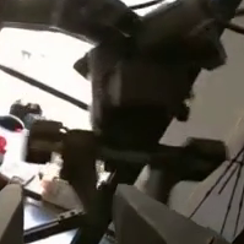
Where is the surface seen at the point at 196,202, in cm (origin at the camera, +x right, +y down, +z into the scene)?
(63.4, 71.8, 370.7)

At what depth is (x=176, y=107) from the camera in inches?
14.44

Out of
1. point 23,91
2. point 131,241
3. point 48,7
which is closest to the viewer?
point 131,241

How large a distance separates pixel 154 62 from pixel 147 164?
0.10 m

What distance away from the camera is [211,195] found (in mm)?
3694

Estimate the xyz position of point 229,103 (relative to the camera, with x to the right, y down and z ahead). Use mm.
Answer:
(859, -148, 3559)

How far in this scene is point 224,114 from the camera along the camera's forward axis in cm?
357.4

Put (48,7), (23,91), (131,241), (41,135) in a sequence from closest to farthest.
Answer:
(131,241)
(41,135)
(48,7)
(23,91)

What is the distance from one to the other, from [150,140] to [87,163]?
0.202 feet

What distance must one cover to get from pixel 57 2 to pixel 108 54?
0.11 meters

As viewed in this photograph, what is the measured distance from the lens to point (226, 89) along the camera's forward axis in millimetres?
3528

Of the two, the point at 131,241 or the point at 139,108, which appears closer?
the point at 131,241

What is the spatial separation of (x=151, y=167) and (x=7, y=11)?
0.980 feet

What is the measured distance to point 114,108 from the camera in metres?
0.37

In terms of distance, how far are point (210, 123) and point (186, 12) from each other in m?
3.24

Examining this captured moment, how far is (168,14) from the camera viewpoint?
1.341 ft

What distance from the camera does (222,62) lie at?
15.30 inches

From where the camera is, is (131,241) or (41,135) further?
(41,135)

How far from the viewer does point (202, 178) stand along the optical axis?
0.39 meters

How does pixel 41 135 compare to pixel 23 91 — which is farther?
pixel 23 91

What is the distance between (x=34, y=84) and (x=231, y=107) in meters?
1.66

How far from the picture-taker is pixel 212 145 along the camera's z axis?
388mm

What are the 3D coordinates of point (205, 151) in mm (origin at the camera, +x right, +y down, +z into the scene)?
(72, 27, 383)
